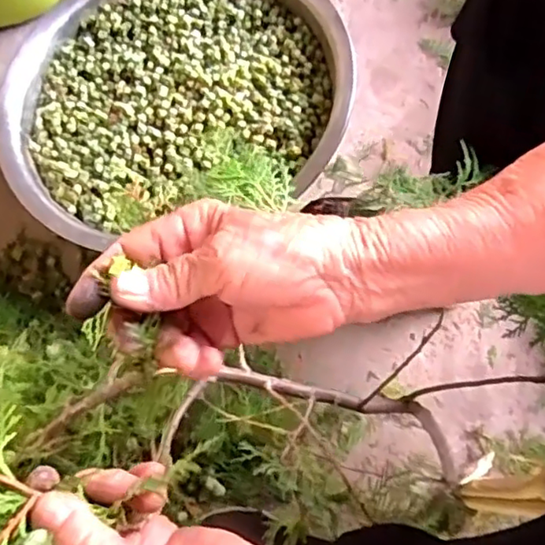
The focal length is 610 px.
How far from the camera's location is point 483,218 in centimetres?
27.9

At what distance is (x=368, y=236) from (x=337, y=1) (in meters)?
0.752

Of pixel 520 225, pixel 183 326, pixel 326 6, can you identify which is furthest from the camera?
pixel 326 6

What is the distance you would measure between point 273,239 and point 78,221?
507 millimetres

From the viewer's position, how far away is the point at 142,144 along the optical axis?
0.758 metres

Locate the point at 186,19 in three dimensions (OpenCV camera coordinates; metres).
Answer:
(-0.117, -0.347, 0.805)

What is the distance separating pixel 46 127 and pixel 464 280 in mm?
649

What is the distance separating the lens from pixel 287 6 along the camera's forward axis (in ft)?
2.578

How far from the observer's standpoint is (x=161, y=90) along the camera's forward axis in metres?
0.779

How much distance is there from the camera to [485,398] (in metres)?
0.712

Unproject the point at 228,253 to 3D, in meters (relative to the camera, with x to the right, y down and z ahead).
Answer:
(-0.019, -0.010, 0.270)

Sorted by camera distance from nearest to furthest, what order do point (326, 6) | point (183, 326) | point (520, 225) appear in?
point (520, 225), point (183, 326), point (326, 6)

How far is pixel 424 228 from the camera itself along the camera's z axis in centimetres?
28.0

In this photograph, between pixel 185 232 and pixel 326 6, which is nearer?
pixel 185 232

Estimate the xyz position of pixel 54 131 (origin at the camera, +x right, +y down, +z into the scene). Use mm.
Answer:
(-276, -184, 781)

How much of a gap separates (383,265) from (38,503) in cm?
17.7

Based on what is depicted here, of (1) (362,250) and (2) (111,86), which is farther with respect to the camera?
(2) (111,86)

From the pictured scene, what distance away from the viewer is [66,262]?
0.845m

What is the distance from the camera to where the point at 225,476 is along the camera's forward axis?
721mm

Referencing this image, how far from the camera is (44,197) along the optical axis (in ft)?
2.414

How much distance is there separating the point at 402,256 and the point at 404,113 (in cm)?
61.0

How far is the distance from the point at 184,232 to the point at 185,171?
459 mm

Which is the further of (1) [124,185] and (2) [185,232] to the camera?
(1) [124,185]
